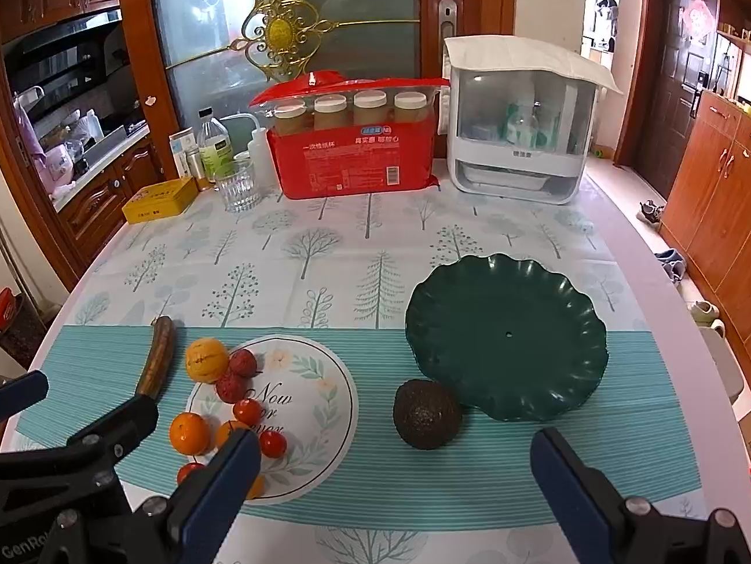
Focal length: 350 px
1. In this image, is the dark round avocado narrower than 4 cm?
no
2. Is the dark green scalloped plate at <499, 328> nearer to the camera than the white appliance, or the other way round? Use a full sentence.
Of the white appliance and the dark green scalloped plate at <499, 328>, the camera is closer to the dark green scalloped plate.
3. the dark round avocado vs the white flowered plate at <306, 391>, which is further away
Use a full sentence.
Between the dark round avocado and the white flowered plate at <306, 391>, the more distant from the lens is the white flowered plate.
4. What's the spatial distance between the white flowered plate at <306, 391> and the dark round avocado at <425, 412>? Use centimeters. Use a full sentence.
distance from the white flowered plate at <306, 391> to the dark round avocado at <425, 412> is roughly 14.1 cm
